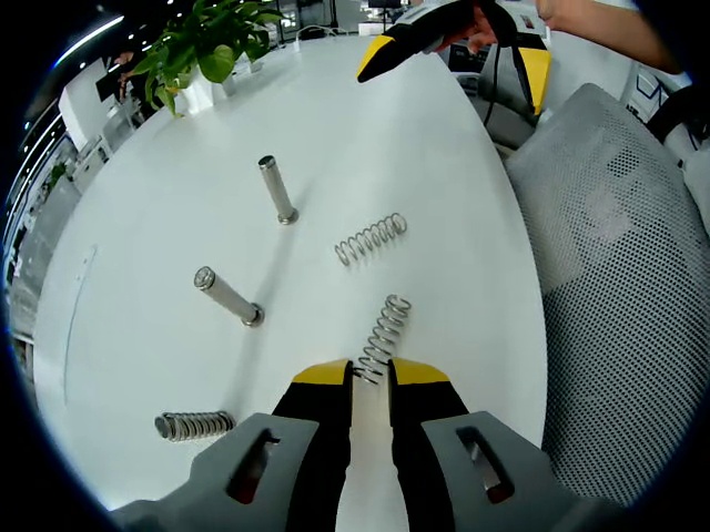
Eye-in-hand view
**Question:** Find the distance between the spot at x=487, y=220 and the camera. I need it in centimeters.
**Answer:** 17.9 cm

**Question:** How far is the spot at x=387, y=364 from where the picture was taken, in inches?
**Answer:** 4.8 in

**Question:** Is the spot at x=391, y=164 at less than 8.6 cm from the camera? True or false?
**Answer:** false

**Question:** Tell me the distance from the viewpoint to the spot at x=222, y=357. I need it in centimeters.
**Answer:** 12.5 cm

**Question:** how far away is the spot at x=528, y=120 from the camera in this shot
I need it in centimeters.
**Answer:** 103.9 cm

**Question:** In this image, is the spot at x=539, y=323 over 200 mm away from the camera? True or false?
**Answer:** false

